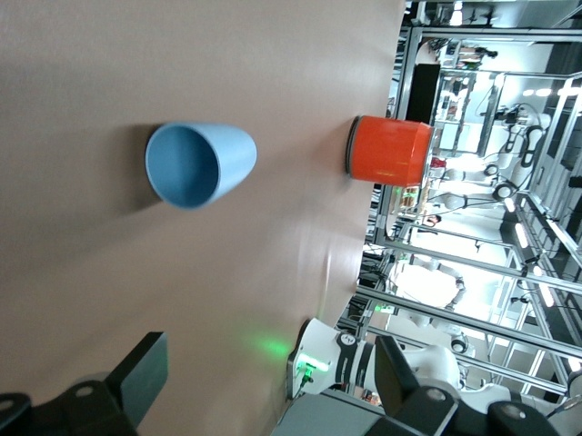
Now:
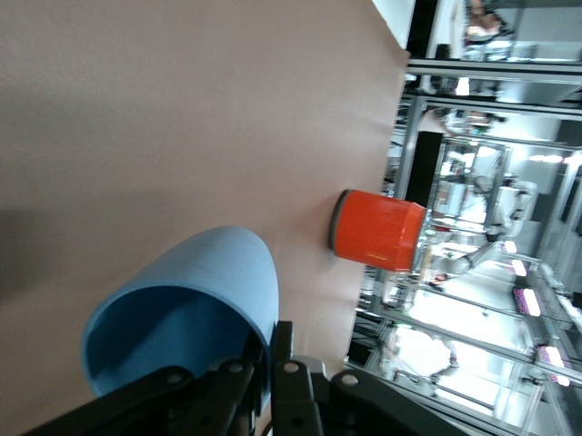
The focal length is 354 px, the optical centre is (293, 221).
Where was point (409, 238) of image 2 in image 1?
[419, 155]
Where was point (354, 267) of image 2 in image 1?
[365, 191]
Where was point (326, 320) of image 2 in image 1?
[342, 240]
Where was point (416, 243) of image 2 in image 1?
[425, 160]
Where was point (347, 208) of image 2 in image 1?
[361, 132]
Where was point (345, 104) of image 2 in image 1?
[356, 31]
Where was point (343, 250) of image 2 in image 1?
[358, 171]
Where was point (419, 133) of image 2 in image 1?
[416, 67]
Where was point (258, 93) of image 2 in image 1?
[295, 15]
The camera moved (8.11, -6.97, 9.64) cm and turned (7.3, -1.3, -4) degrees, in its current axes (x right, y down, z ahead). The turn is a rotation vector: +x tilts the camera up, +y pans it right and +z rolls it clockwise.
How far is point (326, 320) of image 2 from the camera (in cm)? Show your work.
Match in image 1: (342, 240)
Lens distortion: small
With the camera's turn undone = (342, 240) rotated by (-7.3, 1.3, 4) degrees = (348, 290)
Parallax in y = 290 - 320 = -30 px
Pixels from centre = 290 - 221 = 69 px
Depth = (focal length × move down - pixels from centre × move ahead) / parallax = (354 × (-6.97) - 69 × 9.64) / (-30) = (-2467.38 - 665.16) / (-30) = -3132.54 / (-30) = 104.4 cm
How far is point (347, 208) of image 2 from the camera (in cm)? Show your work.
Match in image 1: (361, 132)
Lens distortion: small
With the camera's turn undone = (361, 132) rotated by (-7.3, 1.3, 4) degrees = (372, 183)
Parallax in x = 372 - 347 = 25 px
Pixels from centre = 372 - 293 = 79 px
Depth = (focal length × move right - pixels from centre × move ahead) / parallax = (354 × 8.11 - 79 × 9.64) / 25 = (2870.94 - 761.56) / 25 = 2109.38 / 25 = 84.4 cm
